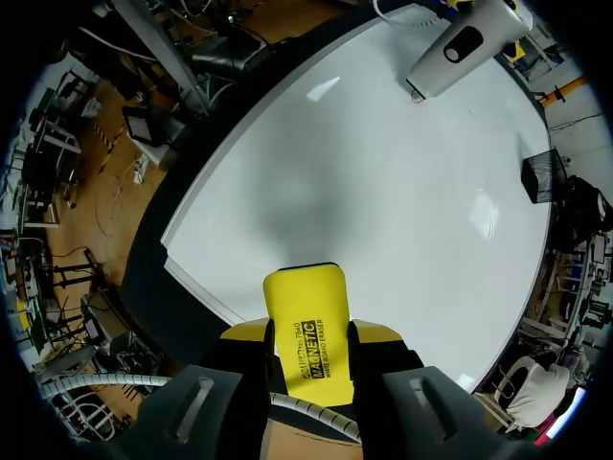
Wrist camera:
the eraser located at x=305, y=327 depth (cm)	10.1
viewer distance to pixel x=453, y=115 (cm)	20.8
3D distance between pixel x=291, y=154 and the eraser located at x=305, y=327 (cm)	17.1
d(pixel x=355, y=133, pixel x=168, y=221) (cm)	24.8
distance camera to pixel x=355, y=133 (cm)	20.5
pixel x=168, y=221 z distance from camera (cm)	20.4
estimated depth of pixel x=201, y=112 (cm)	68.2
pixel x=140, y=246 depth estimate (cm)	20.5
